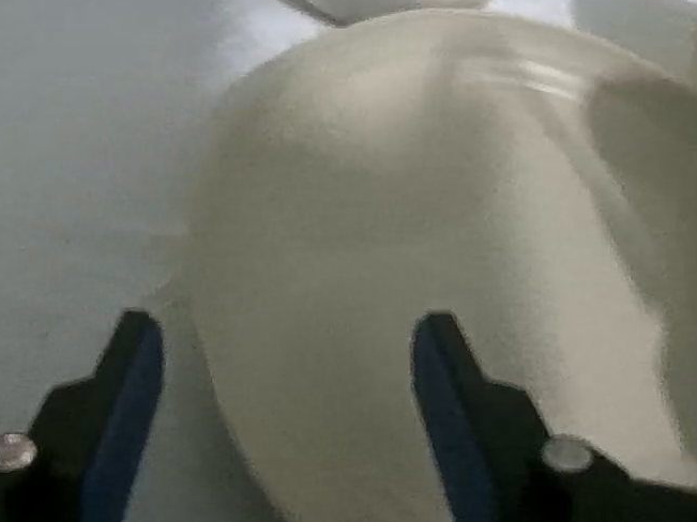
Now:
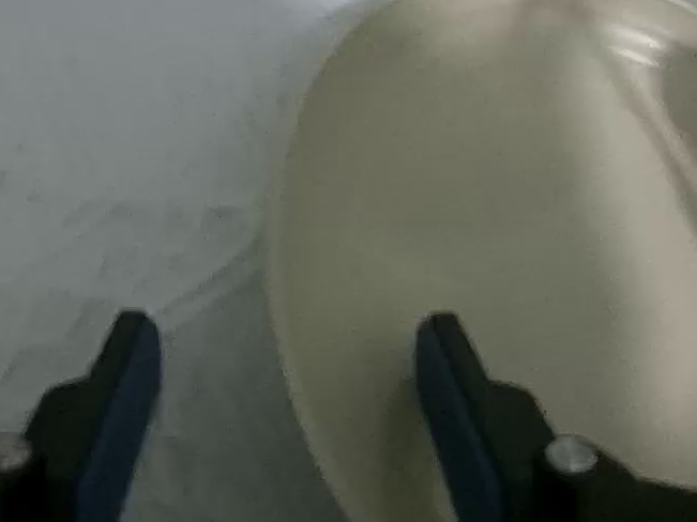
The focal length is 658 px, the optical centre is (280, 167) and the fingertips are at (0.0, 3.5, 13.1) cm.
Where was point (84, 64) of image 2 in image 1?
[44, 114]
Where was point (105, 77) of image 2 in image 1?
[63, 125]
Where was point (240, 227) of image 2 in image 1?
[177, 254]
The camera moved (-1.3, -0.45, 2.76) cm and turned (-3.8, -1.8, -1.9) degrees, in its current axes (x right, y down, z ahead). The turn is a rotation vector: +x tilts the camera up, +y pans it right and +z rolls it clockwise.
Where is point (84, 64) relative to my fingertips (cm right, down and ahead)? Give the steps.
Same point in image 1: (44, 114)
Lens distortion: too large to triangulate
Depth ≈ 16.6 cm
Right of the camera ≈ -5.2 cm
Down from the camera ≈ -2.7 cm
Offset = (right, down, depth) − fingertips = (-5.2, -2.7, 16.6) − (0.0, 3.5, 13.1) = (-5.2, -6.2, 3.5) cm
Is that point where the fingertips would close? no
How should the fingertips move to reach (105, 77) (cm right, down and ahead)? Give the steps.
Same point in image 1: (63, 125)
Lens distortion: too large to triangulate
Depth ≈ 16.5 cm
Right of the camera = (x − centre x) × depth / focal length = (105 − 280) × 16.5 / 658 = -4.4 cm
Down from the camera = (y − centre y) × depth / focal length = (77 − 167) × 16.5 / 658 = -2.3 cm
Offset = (right, down, depth) − fingertips = (-4.4, -2.3, 16.5) − (0.0, 3.5, 13.1) = (-4.4, -5.8, 3.4) cm
Is that point where the fingertips would close? no
